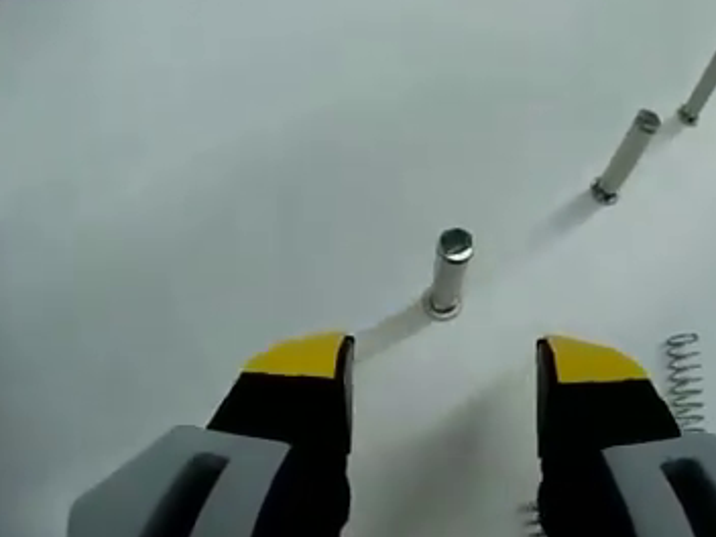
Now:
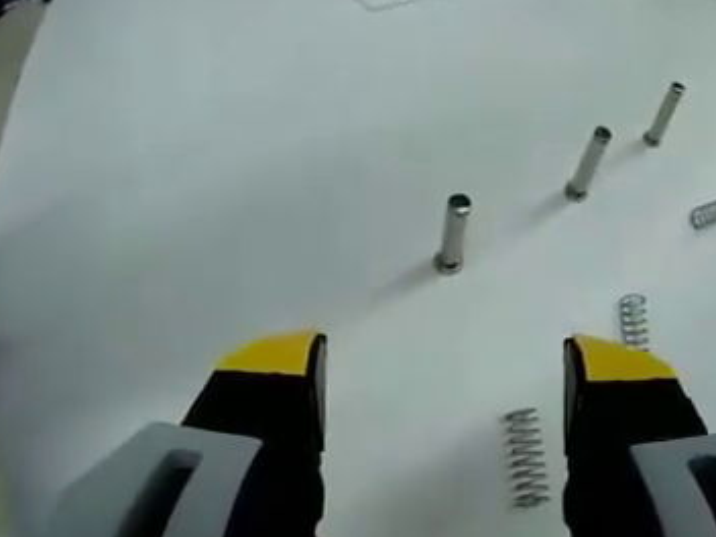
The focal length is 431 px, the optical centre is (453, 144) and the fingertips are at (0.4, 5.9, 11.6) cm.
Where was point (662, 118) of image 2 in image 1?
[702, 91]
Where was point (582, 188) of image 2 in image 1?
[613, 187]
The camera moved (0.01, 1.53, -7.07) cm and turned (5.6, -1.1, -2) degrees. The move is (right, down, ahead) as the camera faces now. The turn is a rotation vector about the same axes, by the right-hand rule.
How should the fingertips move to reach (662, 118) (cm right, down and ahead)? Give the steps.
Same point in image 1: (702, 91)
Lens distortion: too large to triangulate
Estimated depth ≈ 31.4 cm
Right of the camera ≈ 16.6 cm
Down from the camera ≈ -2.0 cm
From the fingertips = (right, down, depth) - fingertips = (16.6, -2.0, 31.4) - (0.4, 5.9, 11.6) = (16.2, -7.9, 19.8) cm
Would closing now pinch that exact spot? no
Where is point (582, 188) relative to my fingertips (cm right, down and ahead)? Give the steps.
Same point in image 1: (613, 187)
Lens distortion: small
Without the rotation = (613, 187) rotated by (-5.6, 1.1, 2) degrees = (623, 236)
Disparity in y = 236 - 188 = 48 px
Pixels from centre = 236 - 144 = 92 px
Depth = (focal length · move down - pixels from centre · move ahead) / disparity = (431 · 1.53 - 92 · (-7.07)) / 48 = (659.43 - (-650.44)) / 48 = 1309.87 / 48 = 27.3 cm
Right of the camera ≈ 8.5 cm
Down from the camera ≈ 2.9 cm
From the fingertips = (right, down, depth) - fingertips = (8.5, 2.9, 27.3) - (0.4, 5.9, 11.6) = (8.1, -3.0, 15.7) cm
Would closing now pinch that exact spot? no
